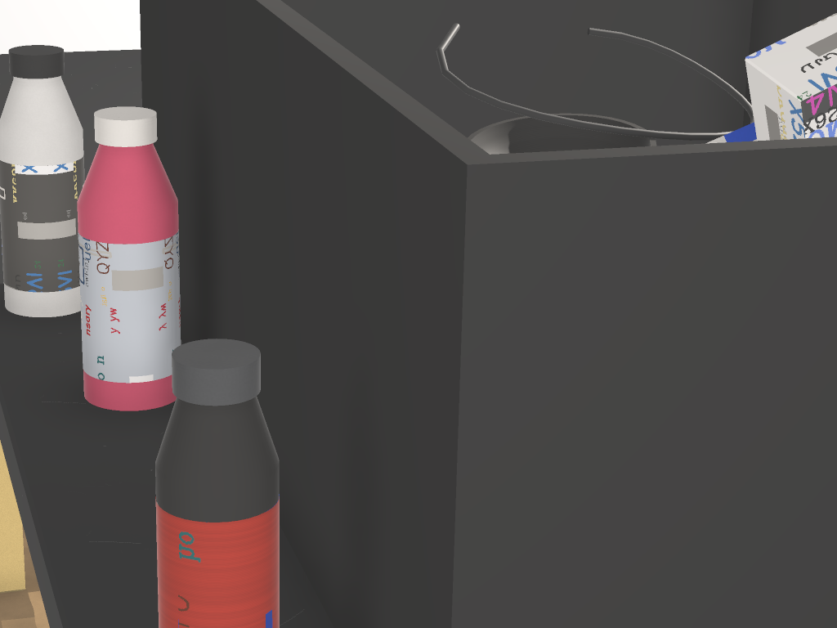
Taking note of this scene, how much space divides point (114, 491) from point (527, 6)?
1.496ft

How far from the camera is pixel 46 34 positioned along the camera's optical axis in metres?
3.240

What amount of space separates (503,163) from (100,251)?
1.361ft

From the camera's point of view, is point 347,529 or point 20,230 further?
point 20,230

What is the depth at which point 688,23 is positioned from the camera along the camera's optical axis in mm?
1175

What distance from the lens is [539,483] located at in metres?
0.560

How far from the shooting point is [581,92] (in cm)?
116.8

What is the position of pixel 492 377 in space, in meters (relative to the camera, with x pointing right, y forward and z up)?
(0.022, 0.544, -0.019)

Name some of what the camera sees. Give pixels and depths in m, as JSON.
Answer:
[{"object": "bottle", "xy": [128, 266], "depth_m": 0.898}]

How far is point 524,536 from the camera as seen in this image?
0.565 metres

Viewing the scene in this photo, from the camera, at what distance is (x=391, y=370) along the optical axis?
0.612 metres

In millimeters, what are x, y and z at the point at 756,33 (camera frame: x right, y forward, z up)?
(215, 1182, 179)

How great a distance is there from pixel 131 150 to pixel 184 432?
299 mm

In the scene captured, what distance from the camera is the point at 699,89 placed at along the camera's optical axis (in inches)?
46.91

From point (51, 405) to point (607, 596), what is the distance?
0.425 meters

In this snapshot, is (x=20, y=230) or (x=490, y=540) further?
(x=20, y=230)

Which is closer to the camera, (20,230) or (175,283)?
(175,283)

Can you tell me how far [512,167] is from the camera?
525 millimetres
